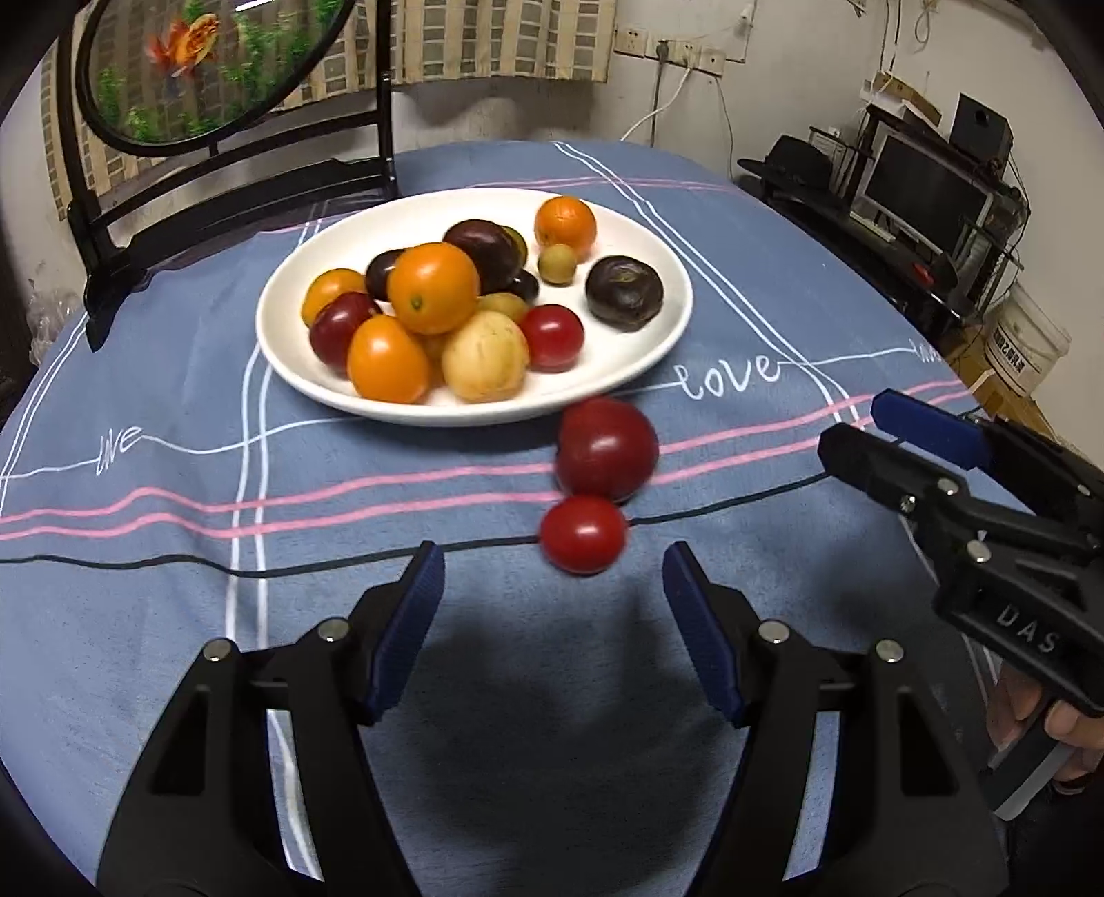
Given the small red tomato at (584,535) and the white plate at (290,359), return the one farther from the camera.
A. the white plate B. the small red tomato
A

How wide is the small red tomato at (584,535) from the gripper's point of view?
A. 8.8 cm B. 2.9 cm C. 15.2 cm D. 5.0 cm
B

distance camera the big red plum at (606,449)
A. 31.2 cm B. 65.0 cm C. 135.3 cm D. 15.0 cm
D

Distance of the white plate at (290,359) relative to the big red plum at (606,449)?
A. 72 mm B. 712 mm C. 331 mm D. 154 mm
D

